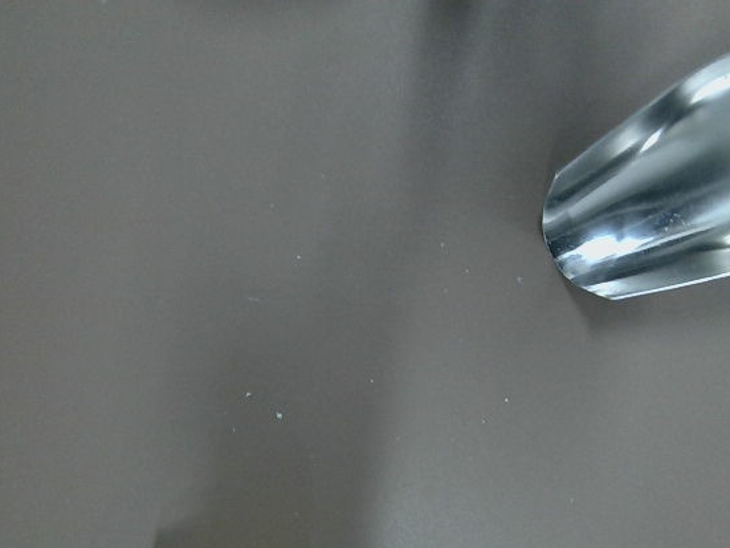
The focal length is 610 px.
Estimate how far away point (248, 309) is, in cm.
32.3
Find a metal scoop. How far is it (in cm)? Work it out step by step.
Location: (716, 185)
Edge pixels: (677, 84), (721, 276)
Span in the image = sqrt((721 - 677)^2 + (276 - 84)^2) = 197 px
True span ≈ 9.4 cm
Distance from the camera = focal length * true span / span in the image = 610 * 9.4 / 197 = 29.1 cm
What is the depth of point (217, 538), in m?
0.324
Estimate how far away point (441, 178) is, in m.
0.321
